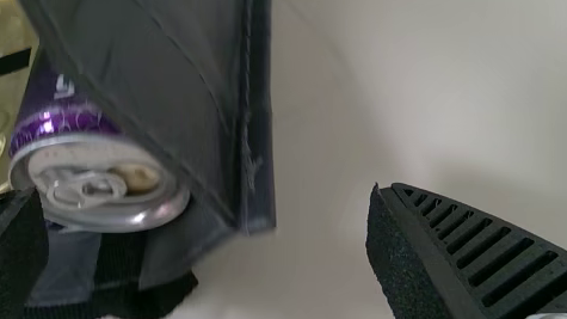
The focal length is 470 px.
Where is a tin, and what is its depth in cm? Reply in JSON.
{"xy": [98, 182], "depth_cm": 13.9}
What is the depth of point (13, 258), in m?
0.10
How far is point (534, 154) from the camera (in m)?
0.17
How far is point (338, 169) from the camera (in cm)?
18.0
